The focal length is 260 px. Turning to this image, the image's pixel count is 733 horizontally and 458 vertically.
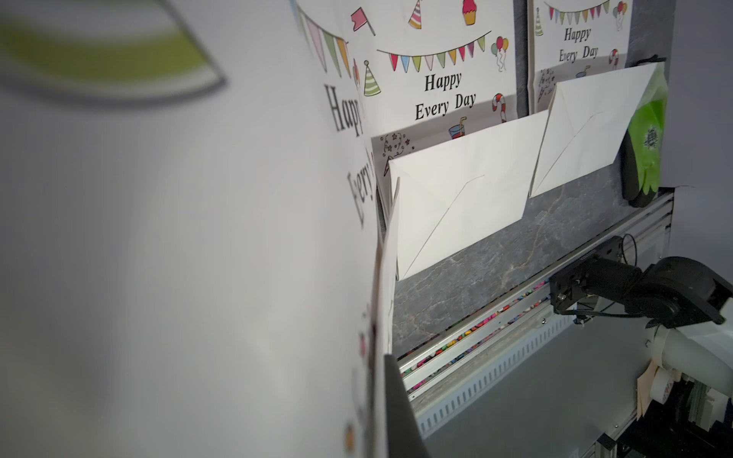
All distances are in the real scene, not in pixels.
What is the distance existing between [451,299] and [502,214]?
125 mm

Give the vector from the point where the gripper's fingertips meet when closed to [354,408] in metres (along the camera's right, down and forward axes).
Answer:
(-0.004, -0.004, -0.025)

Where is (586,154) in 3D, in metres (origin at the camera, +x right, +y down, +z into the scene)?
(0.330, -0.101, 0.391)

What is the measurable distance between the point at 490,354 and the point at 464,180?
27.4 cm

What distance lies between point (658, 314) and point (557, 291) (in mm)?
114

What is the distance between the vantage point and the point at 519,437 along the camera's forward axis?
1.558 feet

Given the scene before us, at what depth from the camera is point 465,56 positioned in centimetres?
28.1

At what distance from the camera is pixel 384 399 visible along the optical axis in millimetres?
71

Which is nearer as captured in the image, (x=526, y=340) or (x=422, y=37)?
(x=422, y=37)

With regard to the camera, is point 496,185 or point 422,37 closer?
point 422,37

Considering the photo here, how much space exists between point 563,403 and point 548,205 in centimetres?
40.7

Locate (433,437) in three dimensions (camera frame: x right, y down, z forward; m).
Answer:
(0.094, 0.291, 0.377)

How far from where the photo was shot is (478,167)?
0.28m

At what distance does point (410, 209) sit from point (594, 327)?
0.53m

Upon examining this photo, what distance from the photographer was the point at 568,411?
0.53m

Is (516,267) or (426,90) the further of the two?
(516,267)

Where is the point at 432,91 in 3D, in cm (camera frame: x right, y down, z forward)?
(6.6, -13.2, 27.1)

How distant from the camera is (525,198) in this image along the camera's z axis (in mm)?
350

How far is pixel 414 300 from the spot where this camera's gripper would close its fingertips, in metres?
0.23

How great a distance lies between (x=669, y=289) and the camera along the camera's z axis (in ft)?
1.12

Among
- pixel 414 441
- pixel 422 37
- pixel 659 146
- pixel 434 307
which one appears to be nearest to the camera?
pixel 414 441

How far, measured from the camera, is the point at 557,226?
0.41 meters

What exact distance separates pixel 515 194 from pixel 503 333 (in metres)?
0.21

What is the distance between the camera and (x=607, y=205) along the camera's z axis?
18.03 inches

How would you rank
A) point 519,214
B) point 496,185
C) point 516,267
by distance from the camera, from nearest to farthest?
point 496,185, point 519,214, point 516,267

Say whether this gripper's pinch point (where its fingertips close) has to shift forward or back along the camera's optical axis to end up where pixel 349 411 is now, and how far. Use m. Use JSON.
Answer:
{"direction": "back", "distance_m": 0.027}

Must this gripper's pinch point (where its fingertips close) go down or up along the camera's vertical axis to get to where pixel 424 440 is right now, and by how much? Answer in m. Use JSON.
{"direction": "down", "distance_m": 0.240}
